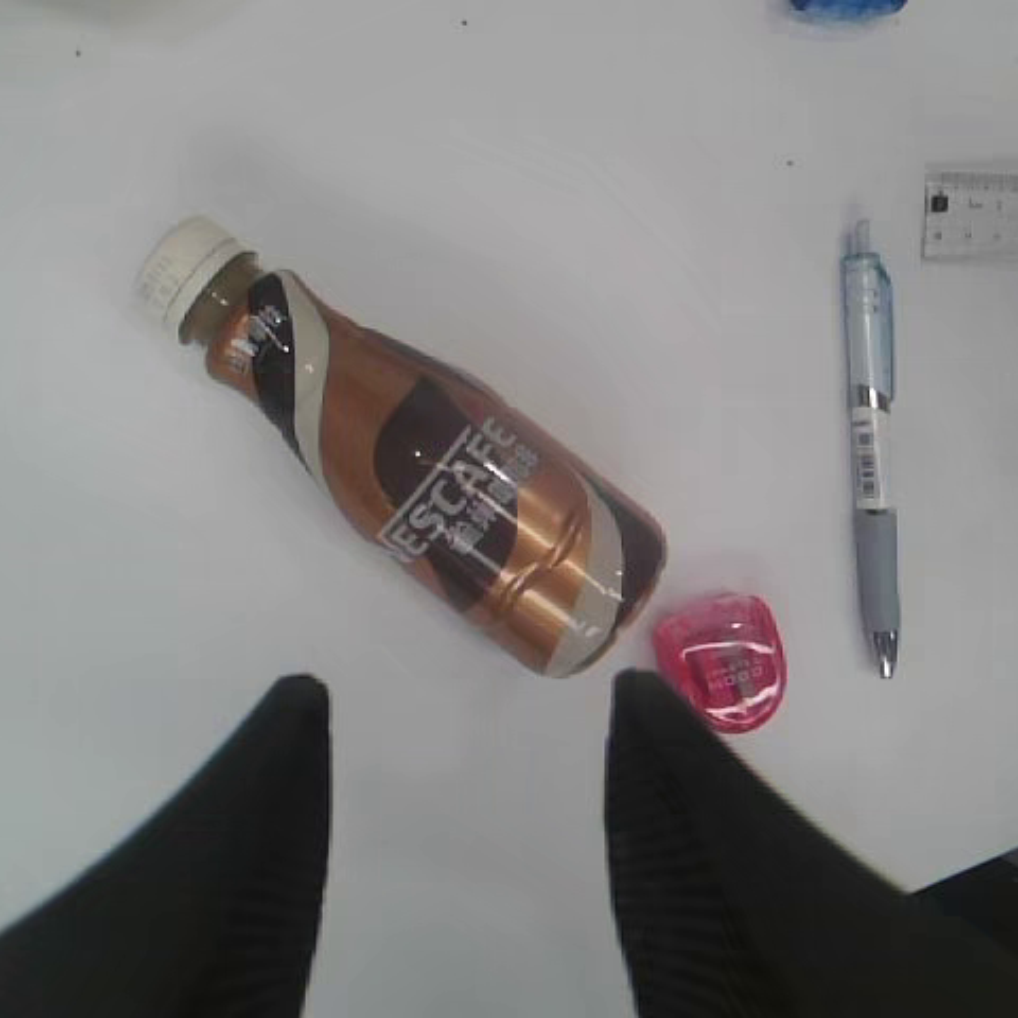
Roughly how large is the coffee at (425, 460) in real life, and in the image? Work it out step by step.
Physical size ≈ 16.5 cm
Edges: (157, 246), (629, 624)
Size in pixels = √((629 - 157)² + (624 - 246)²) = 605 px
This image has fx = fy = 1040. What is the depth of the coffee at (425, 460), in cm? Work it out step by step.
Depth = focal length × physical size / size in pixels = 1040 × 16.5 / 605 = 28.4 cm
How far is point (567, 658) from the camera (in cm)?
28.8
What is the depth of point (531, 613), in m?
0.284
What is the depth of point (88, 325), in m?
0.322
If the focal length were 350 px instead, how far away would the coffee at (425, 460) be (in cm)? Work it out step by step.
Depth = focal length × physical size / size in pixels = 350 × 16.5 / 605 = 9.5 cm
